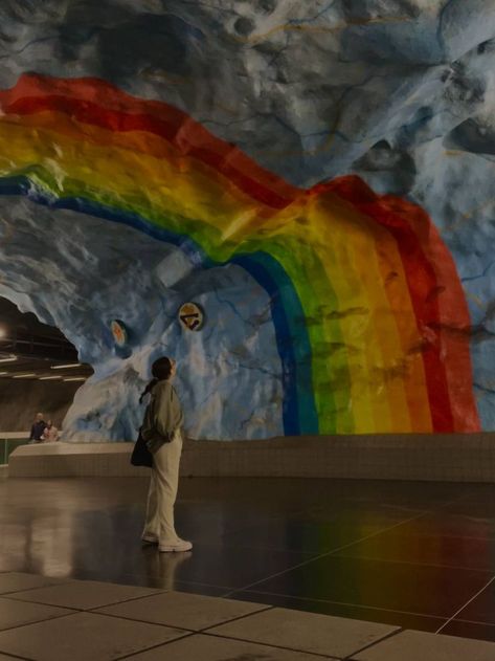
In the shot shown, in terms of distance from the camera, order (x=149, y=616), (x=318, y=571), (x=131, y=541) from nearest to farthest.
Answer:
(x=149, y=616)
(x=318, y=571)
(x=131, y=541)

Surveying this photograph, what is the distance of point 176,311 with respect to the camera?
1188 centimetres

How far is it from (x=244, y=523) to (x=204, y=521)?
1.32ft

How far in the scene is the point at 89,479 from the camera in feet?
38.9

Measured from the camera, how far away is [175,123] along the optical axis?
829 centimetres

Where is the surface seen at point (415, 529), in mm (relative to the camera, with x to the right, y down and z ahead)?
(1286, 1517, 5457)

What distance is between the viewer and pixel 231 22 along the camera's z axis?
654 centimetres

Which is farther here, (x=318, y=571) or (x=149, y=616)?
(x=318, y=571)

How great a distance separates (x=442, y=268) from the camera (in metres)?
9.63

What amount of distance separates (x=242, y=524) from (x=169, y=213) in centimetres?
528

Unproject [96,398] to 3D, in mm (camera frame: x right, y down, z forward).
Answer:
(-2754, 1243, 13070)

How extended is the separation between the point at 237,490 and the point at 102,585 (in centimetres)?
520

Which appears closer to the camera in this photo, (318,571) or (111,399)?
(318,571)

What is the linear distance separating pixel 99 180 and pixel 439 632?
8.03 metres

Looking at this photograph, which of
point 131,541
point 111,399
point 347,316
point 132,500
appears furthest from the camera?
point 111,399

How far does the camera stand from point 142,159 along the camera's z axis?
902 centimetres

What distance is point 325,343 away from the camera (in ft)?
34.7

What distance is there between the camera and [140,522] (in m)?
6.30

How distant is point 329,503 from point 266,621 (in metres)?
4.36

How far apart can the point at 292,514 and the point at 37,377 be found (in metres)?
25.8

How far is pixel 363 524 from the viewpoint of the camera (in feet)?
19.1

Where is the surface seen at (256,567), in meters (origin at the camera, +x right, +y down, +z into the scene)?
(0.06, 1.40, 4.25)

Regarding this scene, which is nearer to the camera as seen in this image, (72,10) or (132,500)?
(72,10)
